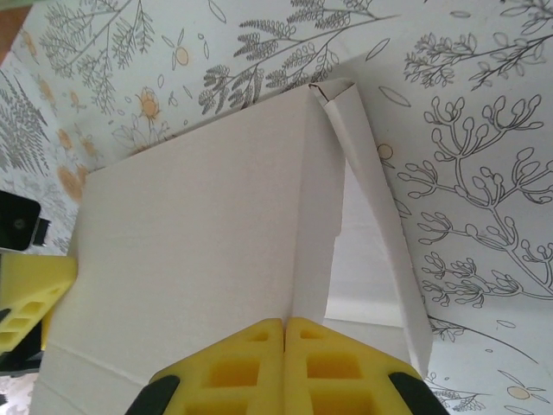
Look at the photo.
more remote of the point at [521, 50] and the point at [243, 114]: the point at [243, 114]
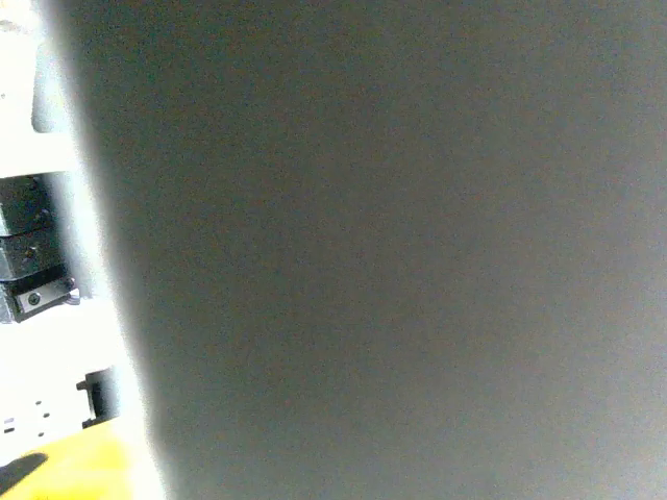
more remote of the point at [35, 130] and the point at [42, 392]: the point at [42, 392]
